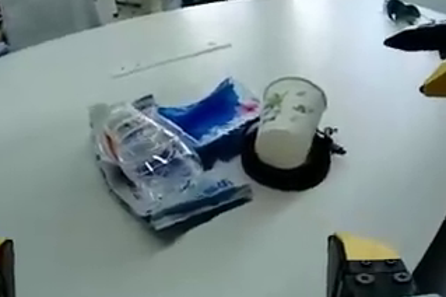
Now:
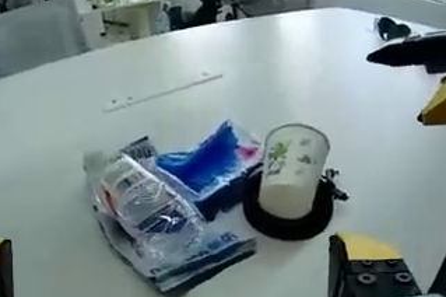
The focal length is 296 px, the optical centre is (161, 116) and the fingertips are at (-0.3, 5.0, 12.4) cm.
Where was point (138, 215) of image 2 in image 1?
[138, 159]
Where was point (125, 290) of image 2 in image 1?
[121, 231]
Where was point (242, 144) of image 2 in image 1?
[243, 102]
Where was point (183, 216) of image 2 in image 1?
[180, 157]
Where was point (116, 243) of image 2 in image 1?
[116, 187]
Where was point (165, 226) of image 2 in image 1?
[163, 169]
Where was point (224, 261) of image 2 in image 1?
[220, 205]
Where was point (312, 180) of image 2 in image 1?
[307, 128]
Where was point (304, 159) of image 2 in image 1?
[299, 108]
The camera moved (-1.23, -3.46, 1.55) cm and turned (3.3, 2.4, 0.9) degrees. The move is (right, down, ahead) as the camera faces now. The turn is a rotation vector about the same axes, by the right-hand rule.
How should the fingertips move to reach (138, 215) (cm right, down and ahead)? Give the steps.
Match in image 1: (138, 159)
Lens distortion: too large to triangulate
Estimated depth: about 25.5 cm
Right of the camera: about -2.1 cm
Down from the camera: about 8.8 cm
Offset = (right, down, depth) - fingertips = (-2.1, 8.8, 25.5) - (-0.3, 5.0, 12.4) = (-1.8, 3.8, 13.1) cm
Is that point where the fingertips would close? no
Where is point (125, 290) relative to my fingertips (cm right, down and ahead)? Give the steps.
Match in image 1: (121, 231)
Lens distortion: too large to triangulate
Estimated depth: about 23.0 cm
Right of the camera: about -3.2 cm
Down from the camera: about 15.5 cm
Offset = (right, down, depth) - fingertips = (-3.2, 15.5, 23.0) - (-0.3, 5.0, 12.4) = (-2.9, 10.5, 10.6) cm
Is that point where the fingertips would close? no
